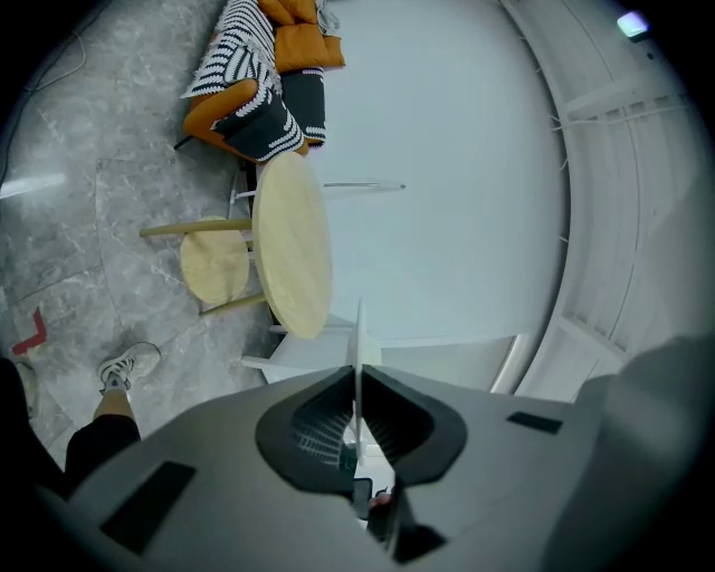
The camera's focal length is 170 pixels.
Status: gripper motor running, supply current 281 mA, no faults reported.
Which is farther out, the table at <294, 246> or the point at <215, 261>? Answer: The point at <215, 261>.
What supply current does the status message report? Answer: 281 mA
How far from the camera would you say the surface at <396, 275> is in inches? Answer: 44.9 in.
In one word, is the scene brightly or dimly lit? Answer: Brightly
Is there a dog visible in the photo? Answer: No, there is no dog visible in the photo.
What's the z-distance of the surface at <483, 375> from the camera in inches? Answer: 59.4 in.
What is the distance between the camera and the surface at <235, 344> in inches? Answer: 35.8 in.
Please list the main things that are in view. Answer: Gripper, round wooden table, seat with cushions, person's leg and shoe, tiled floor, white wall
